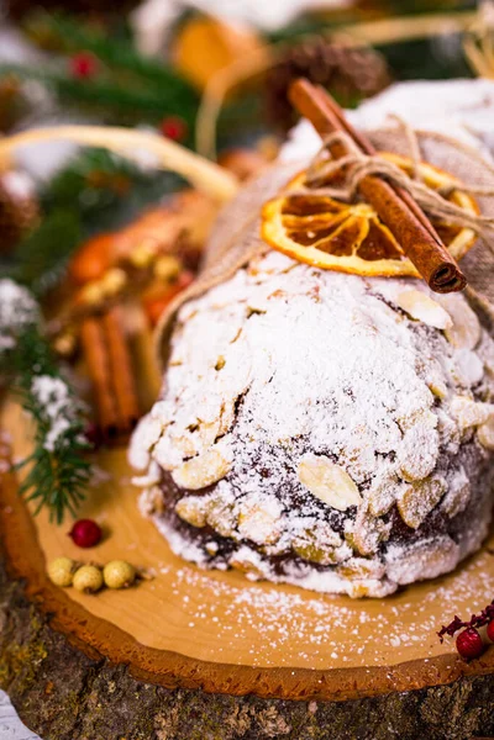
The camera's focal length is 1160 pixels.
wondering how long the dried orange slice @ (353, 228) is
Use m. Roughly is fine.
0.07 metres
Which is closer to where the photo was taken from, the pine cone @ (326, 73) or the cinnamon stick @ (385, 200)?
the cinnamon stick
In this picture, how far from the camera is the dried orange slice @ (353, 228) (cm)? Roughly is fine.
36 centimetres
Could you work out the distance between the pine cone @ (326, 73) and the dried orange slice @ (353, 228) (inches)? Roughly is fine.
6 inches
